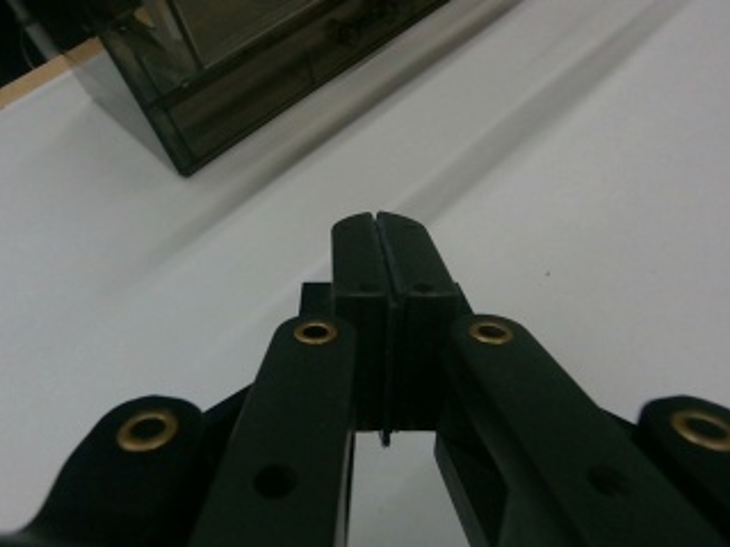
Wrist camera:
the spot at column 671, row 96-the spot at column 90, row 459 closer to camera:
the spot at column 90, row 459
depth at the spot at column 498, row 140:
202 mm
farther from viewpoint the spot at column 409, row 409 vs the spot at column 621, row 28:
the spot at column 621, row 28
the spot at column 537, row 206 camera range:
175 mm
viewer distance to the spot at column 119, row 413:
62 mm
